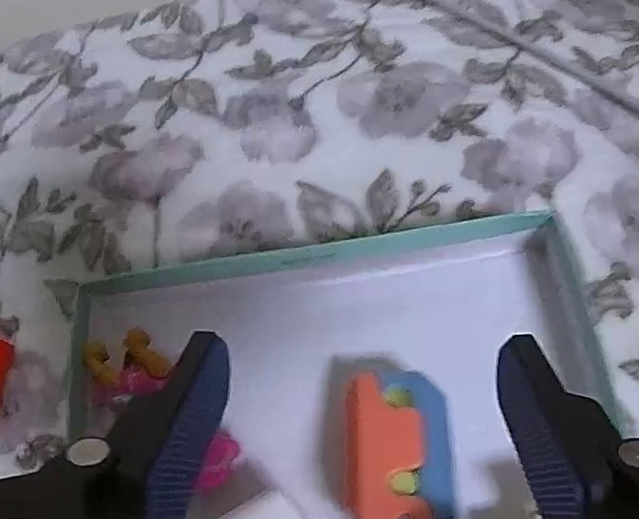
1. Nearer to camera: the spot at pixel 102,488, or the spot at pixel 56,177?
The spot at pixel 102,488 sits closer.
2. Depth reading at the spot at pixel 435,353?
Approximately 25.2 cm.
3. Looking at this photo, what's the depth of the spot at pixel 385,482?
That's 19.9 cm.
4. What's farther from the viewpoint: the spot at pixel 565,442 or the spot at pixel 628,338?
That's the spot at pixel 628,338.
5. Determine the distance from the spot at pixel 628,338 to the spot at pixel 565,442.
20.1 cm
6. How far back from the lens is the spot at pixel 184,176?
The spot at pixel 184,176 sits about 31.3 cm away.
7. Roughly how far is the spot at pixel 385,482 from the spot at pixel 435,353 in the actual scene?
approx 7.2 cm
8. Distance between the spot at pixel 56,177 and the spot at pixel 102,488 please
My estimate is 29.6 cm.
